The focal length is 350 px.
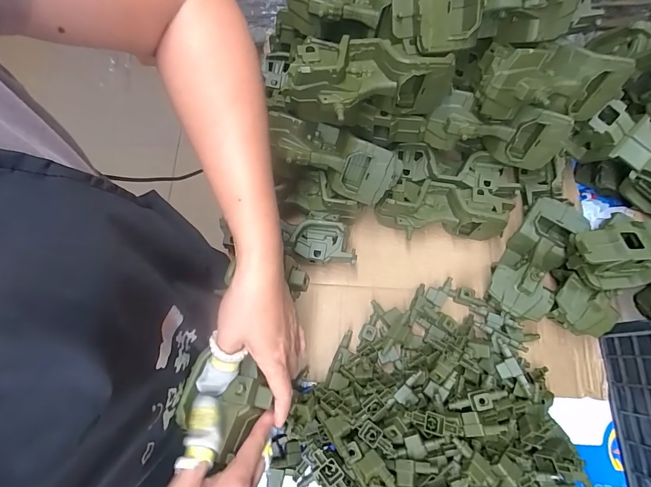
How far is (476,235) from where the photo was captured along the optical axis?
513 millimetres

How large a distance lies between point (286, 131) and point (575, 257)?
38.9 centimetres

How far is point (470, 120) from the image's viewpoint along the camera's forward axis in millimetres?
429

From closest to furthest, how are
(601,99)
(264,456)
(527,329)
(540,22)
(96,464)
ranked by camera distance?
(96,464) → (264,456) → (540,22) → (601,99) → (527,329)

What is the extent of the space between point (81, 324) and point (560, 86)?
0.502m

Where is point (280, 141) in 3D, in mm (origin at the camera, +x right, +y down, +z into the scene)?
(-54, -123, 424)

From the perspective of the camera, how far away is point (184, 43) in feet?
0.756

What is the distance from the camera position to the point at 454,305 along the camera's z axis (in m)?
0.500

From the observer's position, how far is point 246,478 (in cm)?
25.2

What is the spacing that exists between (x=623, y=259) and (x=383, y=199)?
27.8 centimetres

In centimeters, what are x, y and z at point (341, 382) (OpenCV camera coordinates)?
(2.0, 17.4, 43.9)

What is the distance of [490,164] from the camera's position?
1.632 feet

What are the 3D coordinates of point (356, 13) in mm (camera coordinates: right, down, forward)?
(38, -283, 431)

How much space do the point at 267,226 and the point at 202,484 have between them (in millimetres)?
186

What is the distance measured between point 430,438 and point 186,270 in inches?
12.89

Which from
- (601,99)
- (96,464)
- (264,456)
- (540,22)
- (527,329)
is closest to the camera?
(96,464)

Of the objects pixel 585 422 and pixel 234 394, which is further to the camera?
pixel 585 422

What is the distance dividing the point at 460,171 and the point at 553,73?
0.147 m

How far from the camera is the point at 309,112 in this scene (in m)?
0.399

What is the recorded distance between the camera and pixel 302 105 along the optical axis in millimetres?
388

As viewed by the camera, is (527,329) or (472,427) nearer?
(472,427)

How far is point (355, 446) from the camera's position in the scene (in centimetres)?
39.5

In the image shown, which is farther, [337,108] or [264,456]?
[337,108]
